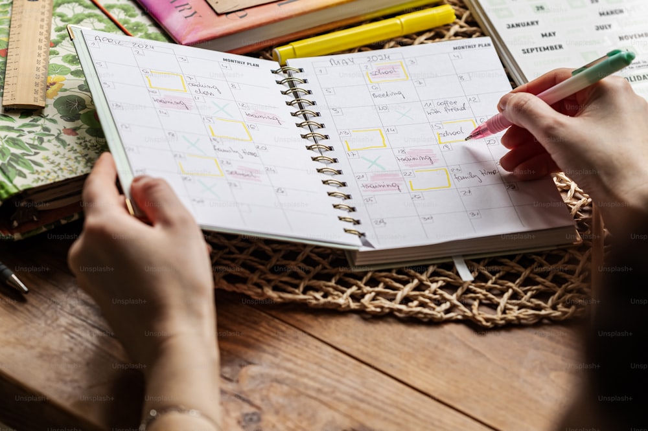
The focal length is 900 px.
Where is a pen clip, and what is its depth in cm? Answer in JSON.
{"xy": [596, 61], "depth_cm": 57.9}
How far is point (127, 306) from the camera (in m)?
0.499
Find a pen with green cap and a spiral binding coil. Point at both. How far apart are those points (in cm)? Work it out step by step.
Pen with green cap: pixel (564, 88), depth ≈ 58.7 cm
Spiral binding coil: pixel (315, 138), depth ≈ 60.9 cm
Difference across the image ≈ 16.5 cm
Depth difference = 60.9 - 58.7 = 2.2 cm
Distance = √(difference across the image² + depth difference²) = √(16.5² + 2.2²) = 16.6 cm
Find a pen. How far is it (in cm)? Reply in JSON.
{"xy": [365, 34], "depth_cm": 68.5}
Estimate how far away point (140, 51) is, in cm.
59.8
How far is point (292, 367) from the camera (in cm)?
53.2
